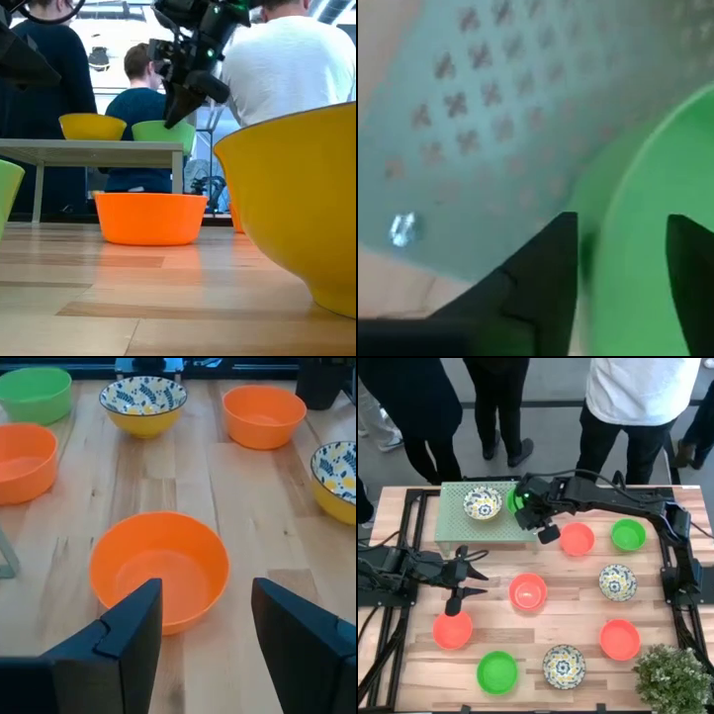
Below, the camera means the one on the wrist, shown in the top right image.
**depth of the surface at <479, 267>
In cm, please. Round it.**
14

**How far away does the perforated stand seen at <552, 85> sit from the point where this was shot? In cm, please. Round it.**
14

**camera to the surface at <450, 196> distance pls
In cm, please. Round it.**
13

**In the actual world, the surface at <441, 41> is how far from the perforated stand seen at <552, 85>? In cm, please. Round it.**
4

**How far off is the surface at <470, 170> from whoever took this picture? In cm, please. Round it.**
13

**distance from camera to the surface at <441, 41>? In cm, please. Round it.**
13

